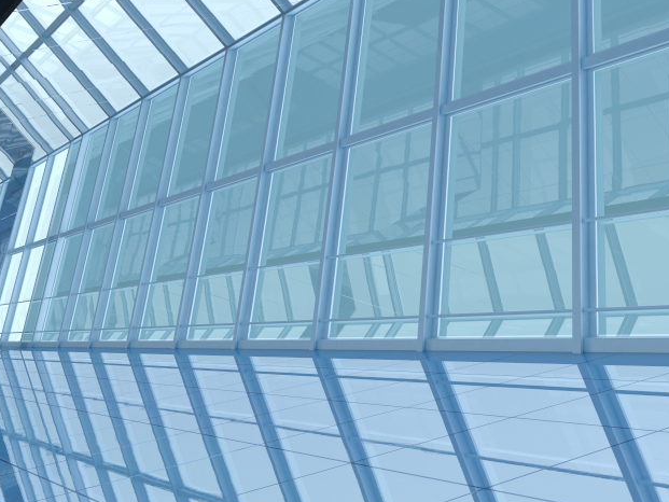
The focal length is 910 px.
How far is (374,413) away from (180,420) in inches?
61.9

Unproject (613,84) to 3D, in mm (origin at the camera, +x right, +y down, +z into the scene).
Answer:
(16207, -9259, 52698)

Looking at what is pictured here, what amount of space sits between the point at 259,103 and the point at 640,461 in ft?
118

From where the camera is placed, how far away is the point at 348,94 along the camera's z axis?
37.2ft

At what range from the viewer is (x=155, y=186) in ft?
117

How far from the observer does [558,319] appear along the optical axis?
161 feet

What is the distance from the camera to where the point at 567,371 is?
664 centimetres

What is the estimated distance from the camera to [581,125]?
7741 millimetres

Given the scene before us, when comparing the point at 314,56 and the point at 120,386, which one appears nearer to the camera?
the point at 120,386

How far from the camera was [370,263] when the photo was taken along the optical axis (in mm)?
40845

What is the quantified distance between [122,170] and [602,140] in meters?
27.9

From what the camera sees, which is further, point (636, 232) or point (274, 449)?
point (636, 232)

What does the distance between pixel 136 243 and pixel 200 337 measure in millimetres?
4119

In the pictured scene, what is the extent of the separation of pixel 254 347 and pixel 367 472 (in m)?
7.72

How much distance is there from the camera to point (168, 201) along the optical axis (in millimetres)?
15939

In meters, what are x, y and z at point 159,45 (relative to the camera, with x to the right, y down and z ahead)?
(-2.51, -2.82, 12.87)

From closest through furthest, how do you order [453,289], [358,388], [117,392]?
[358,388] < [117,392] < [453,289]

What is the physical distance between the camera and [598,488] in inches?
147

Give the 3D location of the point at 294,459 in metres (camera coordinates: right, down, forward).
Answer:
(-0.20, 0.97, 5.05)

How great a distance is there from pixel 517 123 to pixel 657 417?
1799 inches

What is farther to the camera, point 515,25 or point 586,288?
point 515,25

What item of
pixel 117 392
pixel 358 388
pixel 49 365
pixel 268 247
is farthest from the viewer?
pixel 268 247

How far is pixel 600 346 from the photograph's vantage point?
24.0ft
